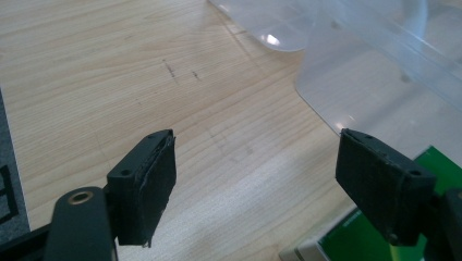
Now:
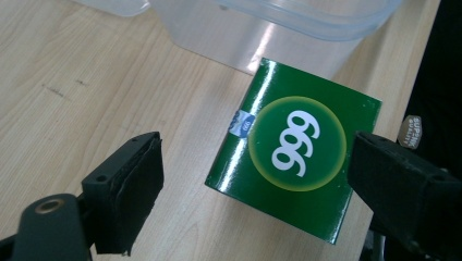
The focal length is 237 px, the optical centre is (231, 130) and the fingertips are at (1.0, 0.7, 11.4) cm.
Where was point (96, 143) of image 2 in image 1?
[176, 131]
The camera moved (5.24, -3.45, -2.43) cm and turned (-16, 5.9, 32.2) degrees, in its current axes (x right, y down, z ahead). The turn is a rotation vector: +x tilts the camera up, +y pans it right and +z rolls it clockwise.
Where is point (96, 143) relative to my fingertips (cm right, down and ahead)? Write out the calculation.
Match in image 1: (176, 131)
Lens distortion: small
Corrected for the turn = (176, 131) rotated by (16, -5.9, -32.2) degrees = (140, 104)
Shift in x = 140 - 96 = 44 px
Pixels from centre = 140 - 231 = -91 px
Depth = (focal length * move right - pixels from centre * move ahead) / shift = (237 * 5.24 - (-91) * (-2.43)) / 44 = (1241.88 - 221.13) / 44 = 1020.75 / 44 = 23.2 cm
Right of the camera = (x - centre x) * depth / focal length = (96 - 231) * 23.2 / 237 = -13.2 cm
Down from the camera = (y - centre y) * depth / focal length = (143 - 130) * 23.2 / 237 = 1.3 cm
Offset = (right, down, depth) - fingertips = (-13.2, 1.3, 23.2) - (1.0, 0.7, 11.4) = (-14.2, 0.6, 11.8) cm
Is that point where the fingertips would close? no
